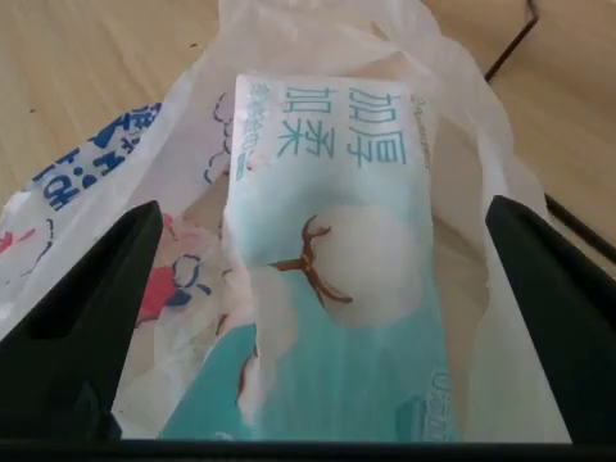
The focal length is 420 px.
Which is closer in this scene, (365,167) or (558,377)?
(558,377)

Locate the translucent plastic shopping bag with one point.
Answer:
(80, 218)

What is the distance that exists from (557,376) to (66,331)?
0.100 m

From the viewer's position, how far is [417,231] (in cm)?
14.3

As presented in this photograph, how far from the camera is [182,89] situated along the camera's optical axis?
0.760 ft

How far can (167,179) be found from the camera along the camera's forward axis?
0.702 ft

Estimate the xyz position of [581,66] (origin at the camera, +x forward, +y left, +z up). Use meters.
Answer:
(0.348, -0.225, 0.136)

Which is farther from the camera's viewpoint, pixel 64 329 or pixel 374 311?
pixel 374 311

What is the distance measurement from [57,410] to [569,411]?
0.312 ft

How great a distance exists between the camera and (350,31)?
0.245 m

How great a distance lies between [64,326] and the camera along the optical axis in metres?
0.079

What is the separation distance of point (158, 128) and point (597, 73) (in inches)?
13.55

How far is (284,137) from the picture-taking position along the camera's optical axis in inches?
6.50

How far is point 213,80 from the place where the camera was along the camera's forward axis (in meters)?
0.235

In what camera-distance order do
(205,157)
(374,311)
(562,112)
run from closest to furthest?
(374,311)
(205,157)
(562,112)

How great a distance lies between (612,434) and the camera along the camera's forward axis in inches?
2.90

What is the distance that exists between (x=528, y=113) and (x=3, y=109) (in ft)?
1.299

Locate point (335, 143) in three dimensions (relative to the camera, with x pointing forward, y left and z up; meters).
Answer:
(0.164, -0.011, 0.034)
